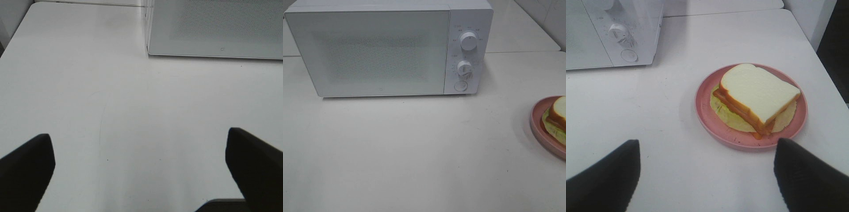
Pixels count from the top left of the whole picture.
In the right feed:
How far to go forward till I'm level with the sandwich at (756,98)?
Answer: 26.0 centimeters.
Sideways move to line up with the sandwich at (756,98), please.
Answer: 9.2 centimeters to the right.
